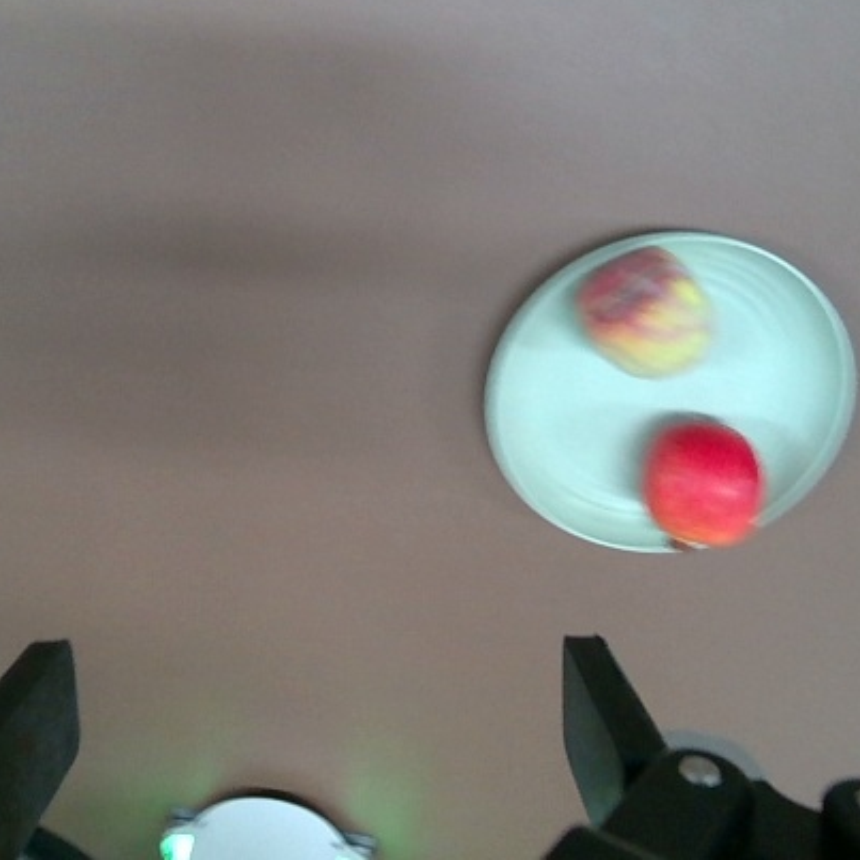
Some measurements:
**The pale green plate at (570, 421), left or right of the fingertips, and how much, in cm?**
14.7 centimeters to the right

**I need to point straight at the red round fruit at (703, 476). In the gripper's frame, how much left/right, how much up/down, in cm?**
21.2 centimeters to the right, 5.5 centimeters down

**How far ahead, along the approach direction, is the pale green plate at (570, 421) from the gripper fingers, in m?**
0.393 meters

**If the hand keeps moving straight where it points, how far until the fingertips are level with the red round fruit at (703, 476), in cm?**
32.8 centimeters

